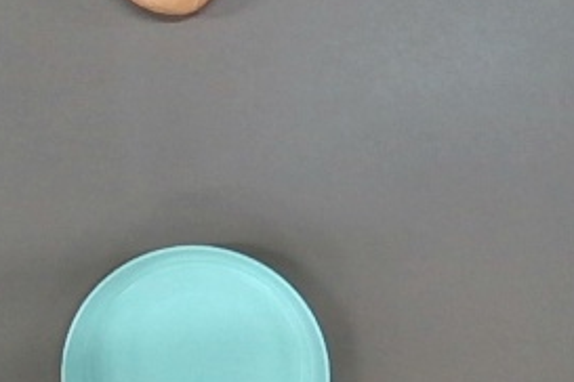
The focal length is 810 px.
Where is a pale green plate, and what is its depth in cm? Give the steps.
Location: (196, 378)
Opposite edges: (62, 376), (329, 376)
Size in pixels = 329 - 62 = 267 px
Real size ~ 19.9 cm
Distance from the camera = focal length * real size / size in pixels = 810 * 19.9 / 267 = 60.4 cm
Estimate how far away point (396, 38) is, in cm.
61.2
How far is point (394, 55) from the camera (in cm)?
61.3
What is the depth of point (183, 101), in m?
0.614
